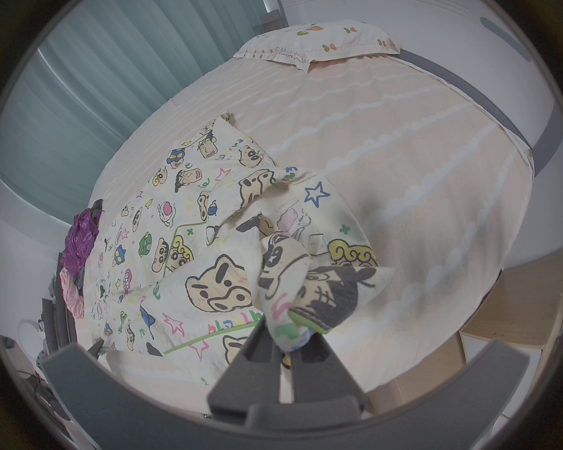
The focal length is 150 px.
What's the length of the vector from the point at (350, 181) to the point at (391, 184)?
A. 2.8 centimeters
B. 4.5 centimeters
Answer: B
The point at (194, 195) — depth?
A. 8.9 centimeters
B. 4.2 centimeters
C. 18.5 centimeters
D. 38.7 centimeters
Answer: C
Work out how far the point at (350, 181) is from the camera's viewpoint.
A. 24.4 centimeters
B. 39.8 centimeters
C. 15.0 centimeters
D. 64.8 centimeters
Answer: C
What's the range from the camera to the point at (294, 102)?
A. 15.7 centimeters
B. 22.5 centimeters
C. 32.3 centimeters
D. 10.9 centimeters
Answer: B
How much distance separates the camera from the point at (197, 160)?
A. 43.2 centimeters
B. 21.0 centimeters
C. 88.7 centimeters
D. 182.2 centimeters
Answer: B
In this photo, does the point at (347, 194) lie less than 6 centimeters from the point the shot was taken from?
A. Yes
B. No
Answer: B
